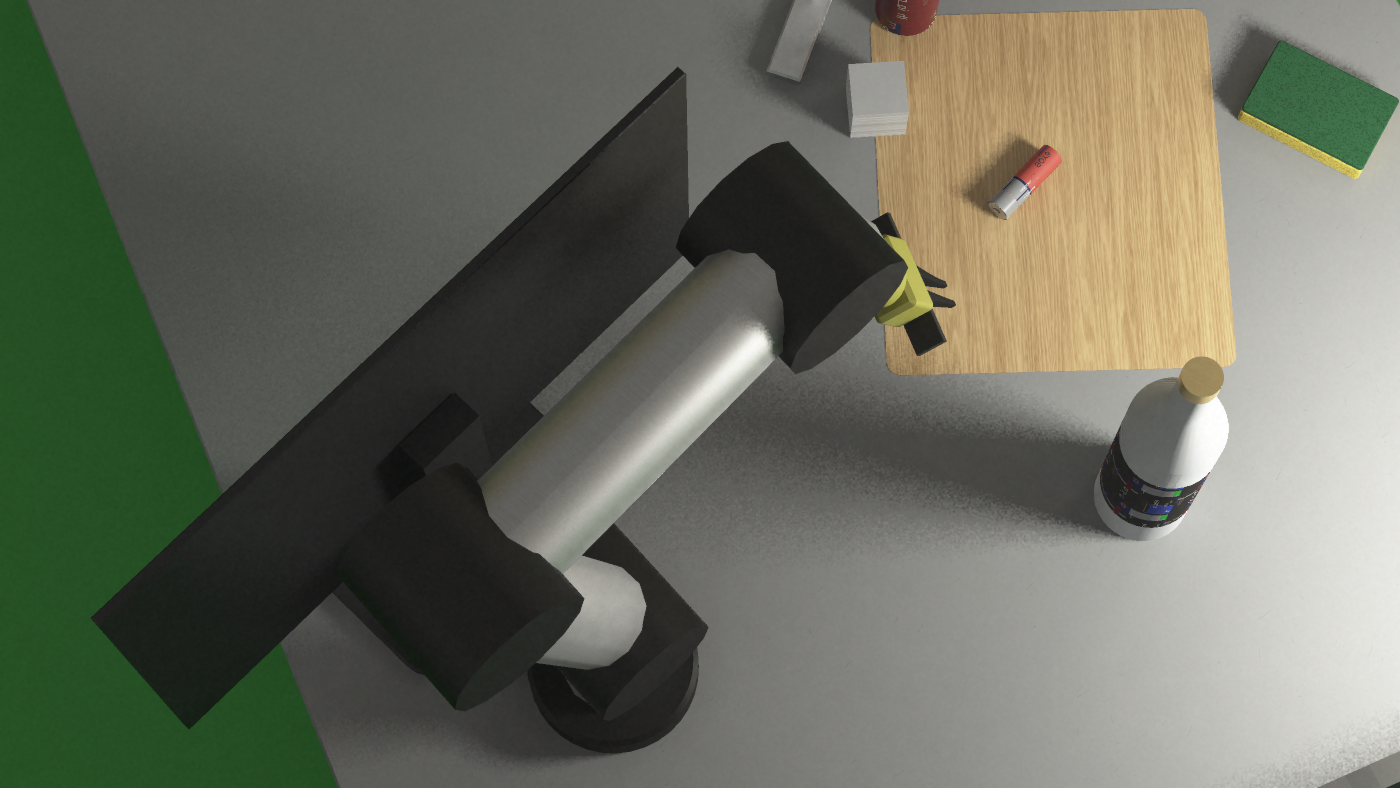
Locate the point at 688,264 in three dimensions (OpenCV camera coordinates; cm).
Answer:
(-0.9, -10.7, 234.5)

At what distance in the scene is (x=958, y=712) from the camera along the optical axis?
222.8 cm

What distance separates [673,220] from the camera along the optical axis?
7.009ft

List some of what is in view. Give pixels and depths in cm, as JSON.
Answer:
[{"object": "battery", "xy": [1024, 182], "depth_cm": 234.4}, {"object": "monitor", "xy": [410, 414], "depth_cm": 198.0}]

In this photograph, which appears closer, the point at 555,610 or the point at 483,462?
the point at 555,610

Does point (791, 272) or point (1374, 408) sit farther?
point (1374, 408)

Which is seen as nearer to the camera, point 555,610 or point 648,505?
point 555,610

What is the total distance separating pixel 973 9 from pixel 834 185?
20.1 centimetres

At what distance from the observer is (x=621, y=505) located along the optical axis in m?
1.738

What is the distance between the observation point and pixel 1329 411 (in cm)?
230.4

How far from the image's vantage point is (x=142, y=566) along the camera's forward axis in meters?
2.918

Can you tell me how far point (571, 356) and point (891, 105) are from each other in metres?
0.364

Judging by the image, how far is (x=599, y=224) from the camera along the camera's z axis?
2003 mm

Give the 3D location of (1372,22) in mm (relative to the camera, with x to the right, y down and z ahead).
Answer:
(571, -315, 2412)

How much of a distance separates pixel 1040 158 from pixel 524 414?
476 mm

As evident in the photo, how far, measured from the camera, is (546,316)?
206.2cm

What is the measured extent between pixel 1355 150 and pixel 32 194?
1.438 m

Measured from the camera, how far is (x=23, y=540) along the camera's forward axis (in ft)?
9.603
